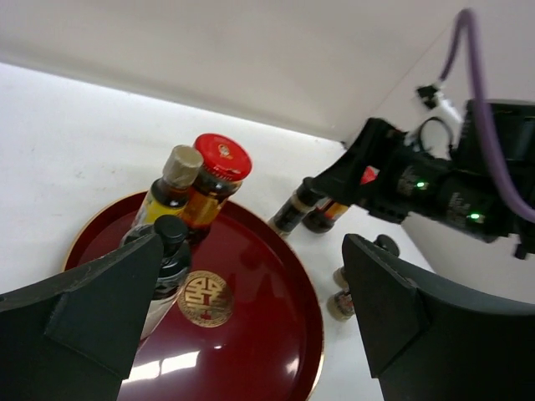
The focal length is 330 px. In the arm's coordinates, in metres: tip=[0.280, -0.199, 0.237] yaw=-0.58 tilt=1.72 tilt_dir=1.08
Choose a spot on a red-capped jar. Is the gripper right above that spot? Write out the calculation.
Red-capped jar: pixel (227, 164)
Spot straight below the gripper: (125, 396)
Error right in the image ≈ 0.012 m
Error up in the image ≈ 0.175 m
Image right, in the arm's axes = (cos(yaw), sin(yaw)) = (cos(-0.58), sin(-0.58)) = (0.836, -0.548)
Image up, in the arm's axes = (-sin(yaw), cos(yaw)) = (0.548, 0.836)
Move = error right * image right + error up * image up = 0.012 * (0.836, -0.548) + 0.175 * (0.548, 0.836) = (0.106, 0.140) m
Target = tip + move = (0.280, -0.199) + (0.106, 0.140) = (0.386, -0.059) m
Distance to move = sqrt(0.106^2 + 0.140^2) = 0.176 m
Lined up (within 0.02 m)? 0.176 >= 0.02, so no
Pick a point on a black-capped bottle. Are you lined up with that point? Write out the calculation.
Black-capped bottle: pixel (168, 225)
Spot straight below the gripper: (125, 396)
Error right in the image ≈ -0.027 m (measured in the arm's xy plane; from this camera angle, the point appears right of the landing spot)
Error up in the image ≈ 0.063 m
Image right, in the arm's axes = (cos(yaw), sin(yaw)) = (cos(-0.58), sin(-0.58)) = (0.836, -0.548)
Image up, in the arm's axes = (-sin(yaw), cos(yaw)) = (0.548, 0.836)
Move = error right * image right + error up * image up = -0.027 * (0.836, -0.548) + 0.063 * (0.548, 0.836) = (0.012, 0.067) m
Target = tip + move = (0.280, -0.199) + (0.012, 0.067) = (0.292, -0.132) m
Distance to move = sqrt(0.012^2 + 0.067^2) = 0.068 m
Lined up (within 0.02 m)? 0.068 >= 0.02, so no
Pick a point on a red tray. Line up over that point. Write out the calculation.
Red tray: pixel (246, 342)
Spot straight below the gripper: (125, 396)
Error right in the image ≈ 0.112 m
Error up in the image ≈ 0.073 m
Image right, in the arm's axes = (cos(yaw), sin(yaw)) = (cos(-0.58), sin(-0.58)) = (0.836, -0.548)
Image up, in the arm's axes = (-sin(yaw), cos(yaw)) = (0.548, 0.836)
Move = error right * image right + error up * image up = 0.112 * (0.836, -0.548) + 0.073 * (0.548, 0.836) = (0.134, 0.000) m
Target = tip + move = (0.280, -0.199) + (0.134, 0.000) = (0.414, -0.199) m
Distance to move = sqrt(0.134^2 + 0.000^2) = 0.134 m
Already lined up (within 0.02 m)? 0.134 >= 0.02, so no
